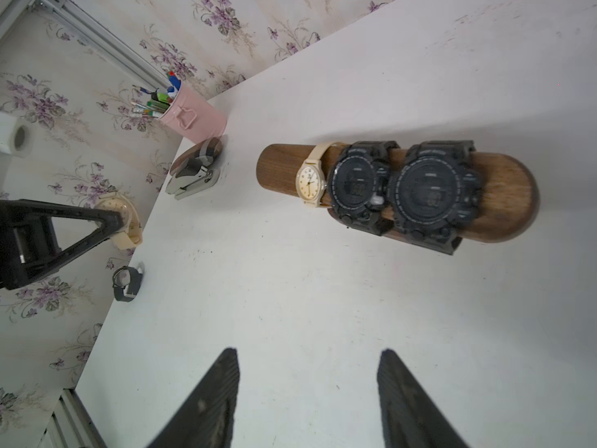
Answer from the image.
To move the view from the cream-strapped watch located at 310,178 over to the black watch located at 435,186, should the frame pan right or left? Right
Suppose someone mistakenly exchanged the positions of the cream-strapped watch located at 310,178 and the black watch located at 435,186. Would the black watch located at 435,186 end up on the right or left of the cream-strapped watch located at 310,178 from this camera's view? Left
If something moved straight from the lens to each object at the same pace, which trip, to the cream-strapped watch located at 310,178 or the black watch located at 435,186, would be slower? The cream-strapped watch
